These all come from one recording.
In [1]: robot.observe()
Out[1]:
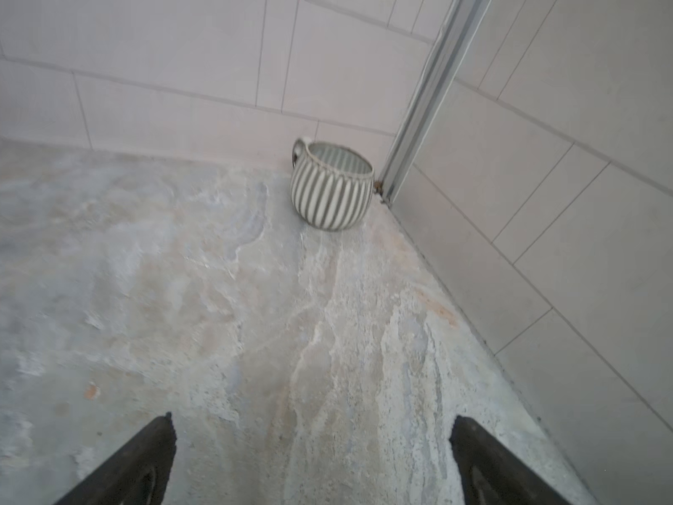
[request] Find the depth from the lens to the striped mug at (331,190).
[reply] 0.317 m
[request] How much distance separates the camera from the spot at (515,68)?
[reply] 0.350 m
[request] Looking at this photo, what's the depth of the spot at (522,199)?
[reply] 0.335 m
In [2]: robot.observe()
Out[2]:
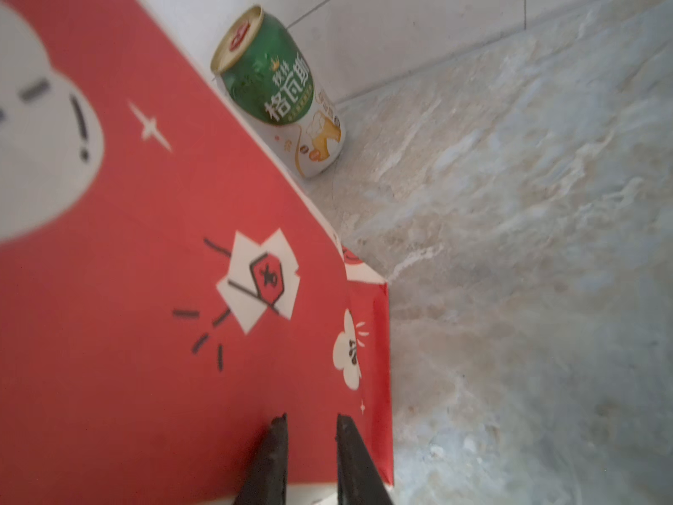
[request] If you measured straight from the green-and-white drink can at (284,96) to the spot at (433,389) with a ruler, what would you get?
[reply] 0.209 m
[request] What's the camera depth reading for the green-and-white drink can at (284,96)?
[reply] 0.213 m
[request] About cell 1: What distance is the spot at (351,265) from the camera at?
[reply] 0.331 m
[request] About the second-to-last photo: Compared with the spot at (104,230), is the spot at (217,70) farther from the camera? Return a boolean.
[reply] true
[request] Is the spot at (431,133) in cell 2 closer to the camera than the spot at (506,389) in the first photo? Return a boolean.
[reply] true
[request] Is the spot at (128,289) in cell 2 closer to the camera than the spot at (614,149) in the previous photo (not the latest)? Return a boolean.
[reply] true
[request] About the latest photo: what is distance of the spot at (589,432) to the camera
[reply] 0.122 m
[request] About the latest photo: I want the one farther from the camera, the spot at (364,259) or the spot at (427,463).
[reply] the spot at (364,259)
